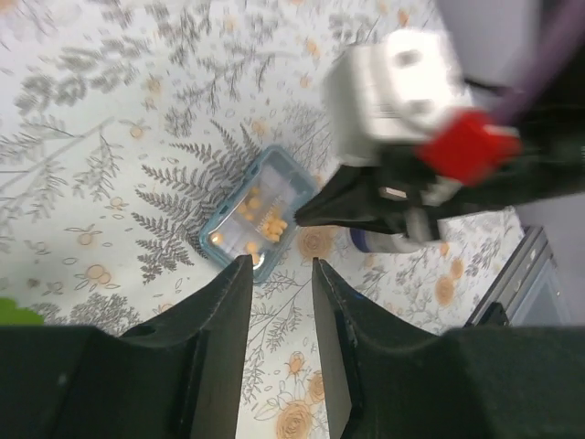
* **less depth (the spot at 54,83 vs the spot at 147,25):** the spot at 54,83
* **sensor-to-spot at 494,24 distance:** 49.3 cm
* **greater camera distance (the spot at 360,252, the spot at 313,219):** the spot at 360,252
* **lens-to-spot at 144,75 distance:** 28.0 cm
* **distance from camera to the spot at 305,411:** 33.8 cm
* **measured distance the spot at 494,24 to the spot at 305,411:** 55.3 cm
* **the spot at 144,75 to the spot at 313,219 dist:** 17.5 cm
